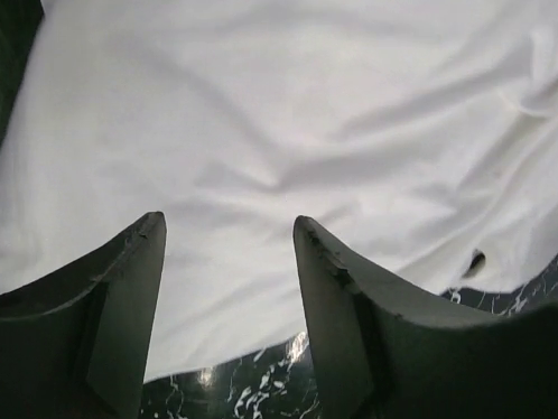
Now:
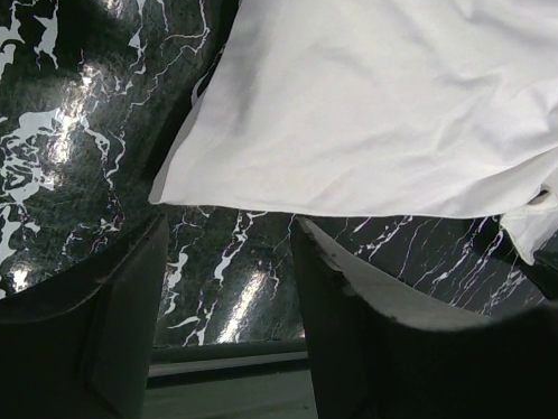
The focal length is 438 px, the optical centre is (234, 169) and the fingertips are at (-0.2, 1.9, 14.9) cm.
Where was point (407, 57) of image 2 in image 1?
[225, 235]
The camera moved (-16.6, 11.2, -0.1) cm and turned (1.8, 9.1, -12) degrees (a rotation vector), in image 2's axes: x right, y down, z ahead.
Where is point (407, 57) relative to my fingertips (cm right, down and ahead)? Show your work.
In image 1: (225, 235)
Lens distortion: small
With the camera's turn undone = (225, 235) rotated by (-1.8, -9.1, 12) degrees = (139, 240)
Disparity in x = 139 - 407 = -268 px
Pixels from centre = 139 - 234 = -95 px
Depth = (focal length * move right - pixels from centre * move ahead) / disparity = (438 * (-16.6) - (-95) * (-0.1)) / (-268) = (-7270.8 - 9.5) / (-268) = -7280.3 / (-268) = 27.2 cm
Right of the camera = (x - centre x) * depth / focal length = (407 - 234) * 27.2 / 438 = 10.7 cm
Down from the camera = (y - centre y) * depth / focal length = (57 - 169) * 27.2 / 438 = -7.0 cm
Offset = (right, down, depth) - fingertips = (10.7, -7.0, 27.2) - (-0.2, 1.9, 14.9) = (10.9, -8.9, 12.3) cm
Between the fingers? no
